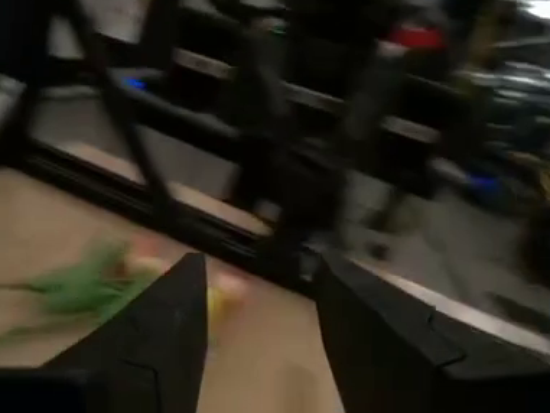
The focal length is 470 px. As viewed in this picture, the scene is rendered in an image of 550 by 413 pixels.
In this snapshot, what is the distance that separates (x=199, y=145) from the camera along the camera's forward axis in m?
0.889

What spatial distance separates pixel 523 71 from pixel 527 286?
2129 mm

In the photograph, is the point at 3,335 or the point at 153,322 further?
the point at 3,335

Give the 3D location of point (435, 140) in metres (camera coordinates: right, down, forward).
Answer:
(0.104, -0.044, 0.322)

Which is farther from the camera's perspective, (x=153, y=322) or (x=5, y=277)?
(x=5, y=277)

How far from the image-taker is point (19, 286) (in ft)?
1.170

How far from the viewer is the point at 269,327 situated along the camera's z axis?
1.525 ft

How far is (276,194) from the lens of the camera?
54.5 centimetres

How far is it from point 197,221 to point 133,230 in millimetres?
80

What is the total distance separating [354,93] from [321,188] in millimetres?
217

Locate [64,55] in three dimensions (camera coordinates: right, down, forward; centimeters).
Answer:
(-24.4, -17.4, 51.1)

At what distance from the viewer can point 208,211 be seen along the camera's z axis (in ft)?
2.065

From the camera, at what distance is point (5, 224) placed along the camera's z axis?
17.02 inches

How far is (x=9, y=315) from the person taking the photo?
33.2cm

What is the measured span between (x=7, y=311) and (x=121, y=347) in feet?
1.092

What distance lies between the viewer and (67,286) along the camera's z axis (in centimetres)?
36.1

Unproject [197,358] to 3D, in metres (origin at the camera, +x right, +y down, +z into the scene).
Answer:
(-0.015, 0.028, 0.087)

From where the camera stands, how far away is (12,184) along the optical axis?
0.510 m

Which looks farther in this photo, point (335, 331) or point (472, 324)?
point (472, 324)

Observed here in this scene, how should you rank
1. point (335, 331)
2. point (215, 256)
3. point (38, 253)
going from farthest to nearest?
1. point (215, 256)
2. point (38, 253)
3. point (335, 331)

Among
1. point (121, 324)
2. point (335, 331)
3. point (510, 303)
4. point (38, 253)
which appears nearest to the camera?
point (121, 324)

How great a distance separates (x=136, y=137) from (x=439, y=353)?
1.654 feet

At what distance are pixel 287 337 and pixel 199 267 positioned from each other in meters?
0.386
